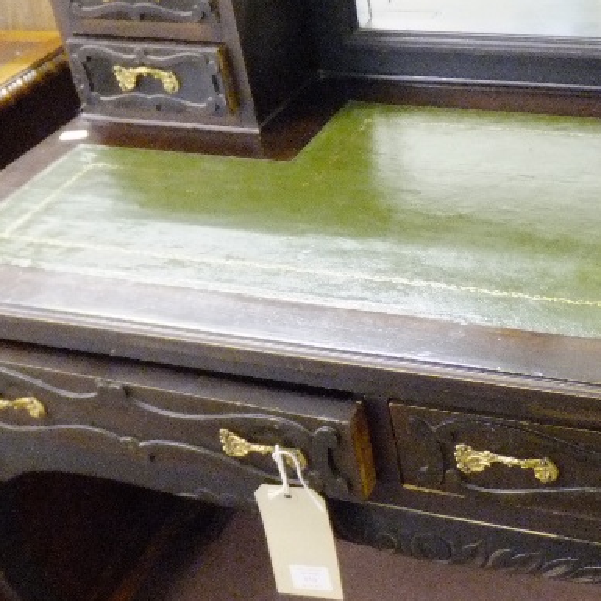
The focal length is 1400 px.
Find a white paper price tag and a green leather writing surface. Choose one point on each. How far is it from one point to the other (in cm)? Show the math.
White paper price tag: at (298, 537), depth ≈ 117.7 cm
Green leather writing surface: at (540, 244), depth ≈ 114.5 cm
Offset across the image ≈ 31.6 cm
Depth offset = 117.7 - 114.5 = 3.2 cm
Distance = √(offset across the image² + depth offset²) = √(31.6² + 3.2²) = 31.8 cm
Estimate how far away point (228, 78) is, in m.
1.35
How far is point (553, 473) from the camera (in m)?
1.07
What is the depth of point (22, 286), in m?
1.14
